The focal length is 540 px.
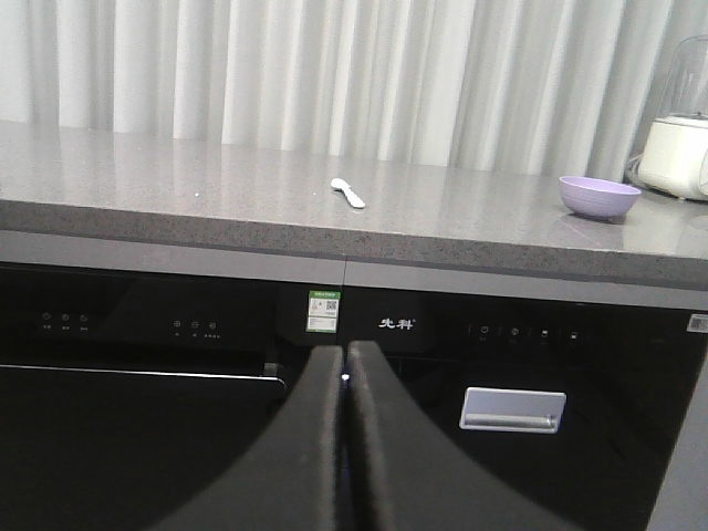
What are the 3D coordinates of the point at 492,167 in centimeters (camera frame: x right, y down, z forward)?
(37.8, -18.7, 138.5)

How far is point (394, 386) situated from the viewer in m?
0.097

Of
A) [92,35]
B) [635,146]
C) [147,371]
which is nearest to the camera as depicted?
[147,371]

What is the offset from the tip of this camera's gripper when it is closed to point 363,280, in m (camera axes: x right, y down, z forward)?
(0.029, 0.024, 0.653)

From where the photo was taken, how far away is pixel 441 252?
0.756m

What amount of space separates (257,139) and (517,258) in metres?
0.794

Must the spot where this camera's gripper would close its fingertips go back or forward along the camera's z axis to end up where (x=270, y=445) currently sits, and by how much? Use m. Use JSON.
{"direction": "back", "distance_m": 0.042}

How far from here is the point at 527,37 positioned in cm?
131.3

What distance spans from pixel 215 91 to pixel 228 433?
82.3cm

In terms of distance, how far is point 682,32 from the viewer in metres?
1.338

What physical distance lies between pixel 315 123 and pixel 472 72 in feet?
1.301

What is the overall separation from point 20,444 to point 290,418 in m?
0.883

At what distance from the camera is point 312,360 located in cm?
10.5

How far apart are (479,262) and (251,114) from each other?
777 millimetres

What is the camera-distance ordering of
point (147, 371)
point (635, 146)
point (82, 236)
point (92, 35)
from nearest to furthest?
point (82, 236) < point (147, 371) < point (92, 35) < point (635, 146)

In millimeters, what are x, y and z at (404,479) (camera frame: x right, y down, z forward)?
(8, 30, 69)

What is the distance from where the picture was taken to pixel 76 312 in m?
0.750

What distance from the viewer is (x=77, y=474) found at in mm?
822

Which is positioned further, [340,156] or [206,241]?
[340,156]

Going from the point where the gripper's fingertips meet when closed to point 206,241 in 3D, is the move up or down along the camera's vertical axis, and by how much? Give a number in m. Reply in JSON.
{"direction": "up", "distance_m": 0.030}

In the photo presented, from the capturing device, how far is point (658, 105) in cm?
135.2

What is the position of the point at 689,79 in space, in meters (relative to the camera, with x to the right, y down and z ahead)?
(0.808, -0.380, 1.289)

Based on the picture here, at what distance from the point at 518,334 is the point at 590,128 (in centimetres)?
76.9

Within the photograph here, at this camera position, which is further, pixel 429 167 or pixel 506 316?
pixel 429 167

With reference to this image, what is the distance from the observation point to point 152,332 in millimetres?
771

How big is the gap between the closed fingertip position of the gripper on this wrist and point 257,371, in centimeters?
70.3

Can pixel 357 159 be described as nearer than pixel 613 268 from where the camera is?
No
